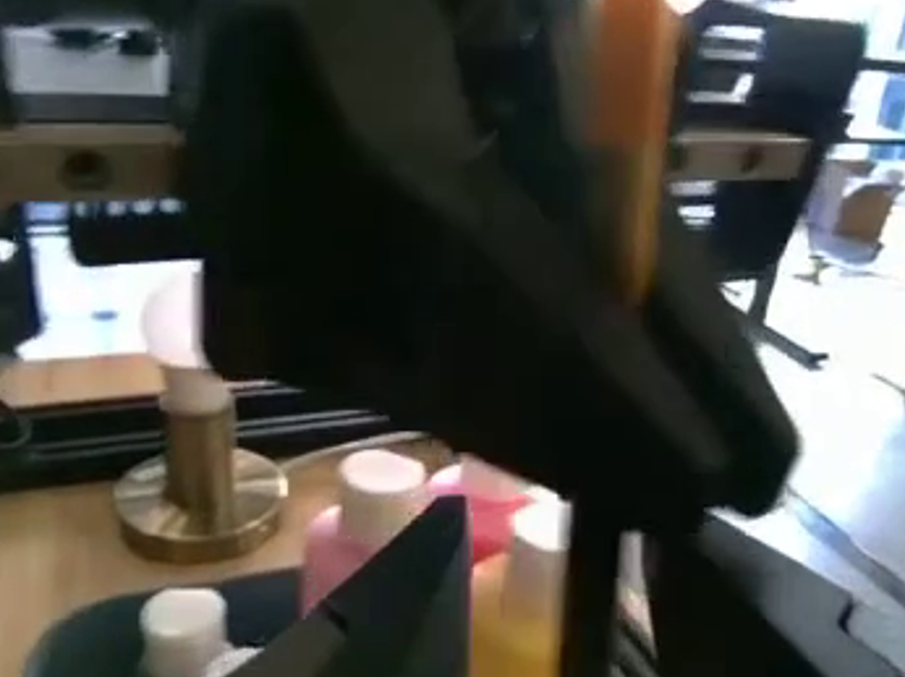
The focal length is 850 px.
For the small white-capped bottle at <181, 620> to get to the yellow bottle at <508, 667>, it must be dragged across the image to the right.
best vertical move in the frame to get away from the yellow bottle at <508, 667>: up
